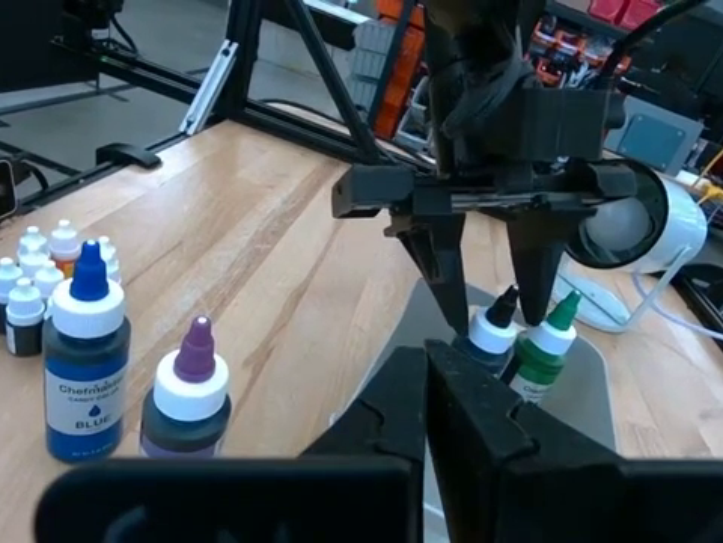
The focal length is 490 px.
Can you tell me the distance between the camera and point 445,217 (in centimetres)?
26.0

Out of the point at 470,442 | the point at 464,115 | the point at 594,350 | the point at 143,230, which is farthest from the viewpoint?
the point at 143,230

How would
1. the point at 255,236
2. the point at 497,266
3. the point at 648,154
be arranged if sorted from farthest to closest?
the point at 648,154
the point at 497,266
the point at 255,236

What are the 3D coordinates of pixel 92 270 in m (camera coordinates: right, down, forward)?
(-0.111, 0.000, 0.204)

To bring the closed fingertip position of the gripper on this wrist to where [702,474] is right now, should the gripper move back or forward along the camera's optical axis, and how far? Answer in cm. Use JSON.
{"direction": "back", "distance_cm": 7.4}

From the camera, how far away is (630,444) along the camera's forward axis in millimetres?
384

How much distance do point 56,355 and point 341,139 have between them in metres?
0.594

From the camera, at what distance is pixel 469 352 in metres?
0.290

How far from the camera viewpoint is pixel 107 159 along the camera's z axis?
1.728ft

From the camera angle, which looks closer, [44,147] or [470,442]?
[470,442]

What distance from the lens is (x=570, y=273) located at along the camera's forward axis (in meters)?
0.589

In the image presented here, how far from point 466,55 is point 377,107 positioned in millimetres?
2386

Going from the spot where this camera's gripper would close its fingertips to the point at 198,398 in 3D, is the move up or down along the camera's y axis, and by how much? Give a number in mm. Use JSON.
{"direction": "down", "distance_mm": 29}

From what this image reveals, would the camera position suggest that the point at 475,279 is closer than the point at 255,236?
No

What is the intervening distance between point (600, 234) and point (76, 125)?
2623mm

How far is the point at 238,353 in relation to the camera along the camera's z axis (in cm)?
34.1

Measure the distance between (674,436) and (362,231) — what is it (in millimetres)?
358

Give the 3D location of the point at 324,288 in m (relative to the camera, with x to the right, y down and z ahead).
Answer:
(-0.032, 0.016, 0.440)

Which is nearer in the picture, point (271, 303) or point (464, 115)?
point (464, 115)

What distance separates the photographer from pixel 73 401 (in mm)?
222

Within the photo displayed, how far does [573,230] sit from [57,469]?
11.84 inches

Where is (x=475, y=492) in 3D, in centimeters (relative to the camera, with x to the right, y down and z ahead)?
(1.6, 3.2, 6.9)

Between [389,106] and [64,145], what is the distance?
5.005 ft

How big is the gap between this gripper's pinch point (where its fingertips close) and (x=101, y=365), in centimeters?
16.9

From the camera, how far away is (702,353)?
1.830ft

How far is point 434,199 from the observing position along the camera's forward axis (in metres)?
0.258

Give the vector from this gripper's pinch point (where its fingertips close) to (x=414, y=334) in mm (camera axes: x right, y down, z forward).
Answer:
(23, 24, 228)
